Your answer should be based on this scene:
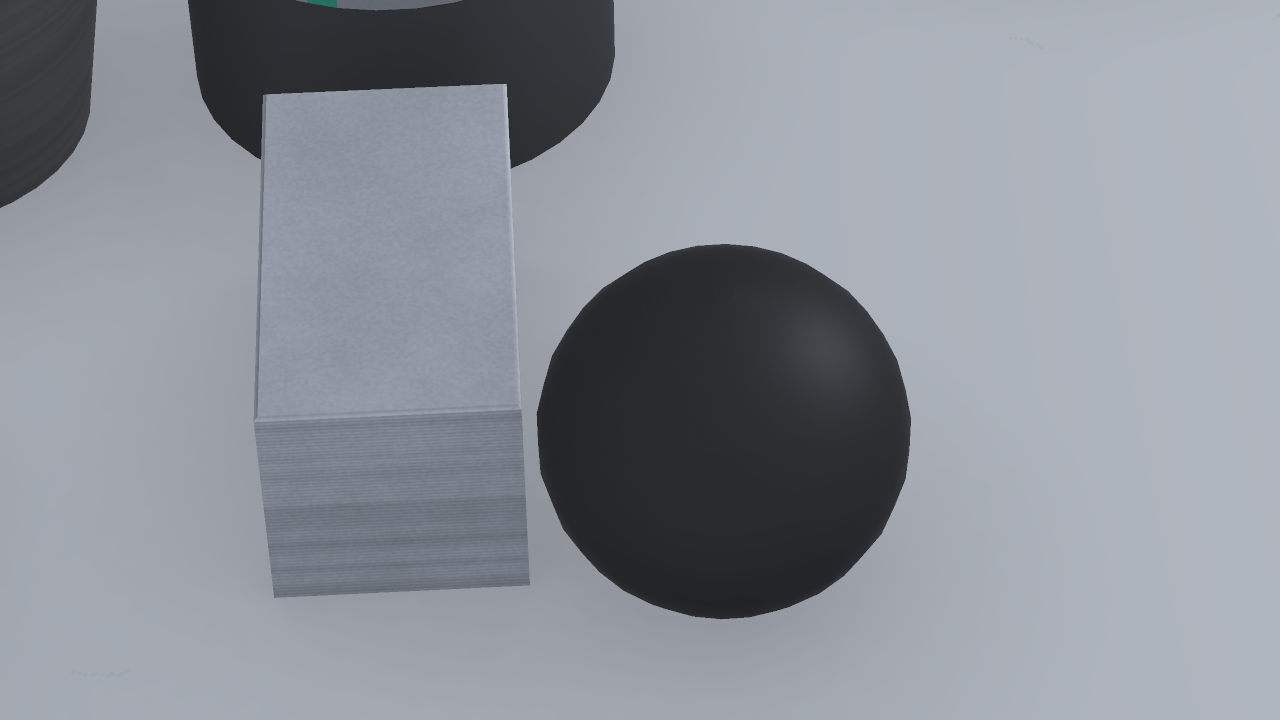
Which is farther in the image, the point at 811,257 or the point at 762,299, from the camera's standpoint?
the point at 811,257

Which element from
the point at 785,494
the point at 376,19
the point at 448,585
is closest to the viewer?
the point at 785,494

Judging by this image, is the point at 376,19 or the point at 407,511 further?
the point at 376,19

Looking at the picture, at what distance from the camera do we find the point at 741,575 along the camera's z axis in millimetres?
552

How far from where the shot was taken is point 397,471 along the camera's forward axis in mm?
568

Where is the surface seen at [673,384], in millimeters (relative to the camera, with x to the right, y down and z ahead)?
(5, 4, 545)

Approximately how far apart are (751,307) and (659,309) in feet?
0.044

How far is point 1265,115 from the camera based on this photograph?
0.668 m

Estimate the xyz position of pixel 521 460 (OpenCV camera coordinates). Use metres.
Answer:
(-0.018, 0.015, 0.568)

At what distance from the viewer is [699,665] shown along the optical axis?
1.885 feet

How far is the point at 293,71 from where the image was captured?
643 millimetres

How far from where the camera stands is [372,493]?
57.1cm

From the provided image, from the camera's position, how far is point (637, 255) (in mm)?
643

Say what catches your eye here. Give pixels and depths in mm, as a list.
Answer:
- ball (723, 431): 543 mm

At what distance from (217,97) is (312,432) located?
0.121 meters

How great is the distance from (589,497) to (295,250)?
0.222 feet

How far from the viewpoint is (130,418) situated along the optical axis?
61.6cm

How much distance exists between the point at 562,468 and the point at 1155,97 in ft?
0.548
